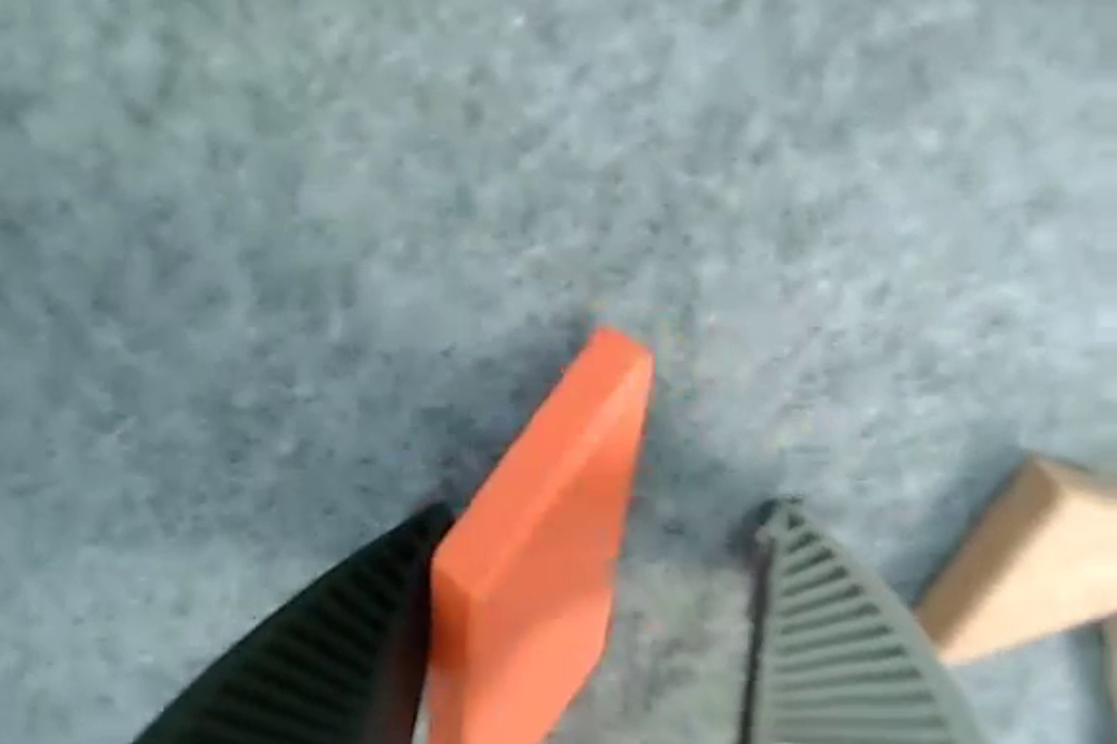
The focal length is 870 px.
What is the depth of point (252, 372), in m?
0.10
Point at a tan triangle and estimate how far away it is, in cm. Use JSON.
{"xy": [1023, 562], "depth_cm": 11.0}
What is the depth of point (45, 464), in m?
0.11
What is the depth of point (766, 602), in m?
0.10
